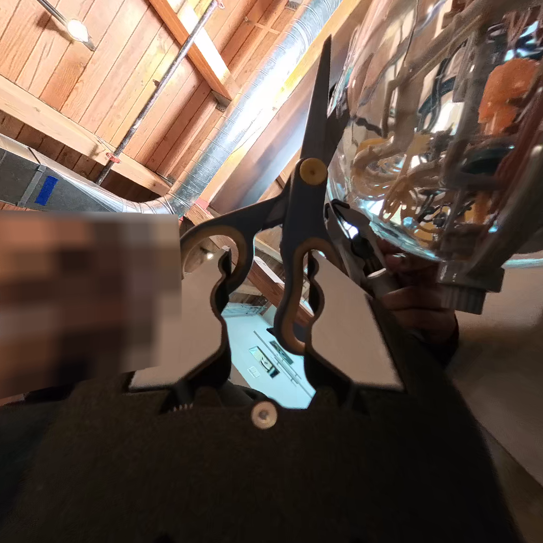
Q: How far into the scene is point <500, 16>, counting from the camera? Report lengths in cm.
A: Approximately 8.5 centimeters.
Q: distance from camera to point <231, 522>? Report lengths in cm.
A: Point <231, 522> sits about 3.8 centimeters away.
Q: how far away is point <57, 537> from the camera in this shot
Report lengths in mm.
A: Around 37 millimeters.
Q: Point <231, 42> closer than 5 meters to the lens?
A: yes
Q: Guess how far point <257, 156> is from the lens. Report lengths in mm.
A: Point <257, 156> sits about 2650 millimeters away.
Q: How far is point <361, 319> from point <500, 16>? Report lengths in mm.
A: ~124 millimeters
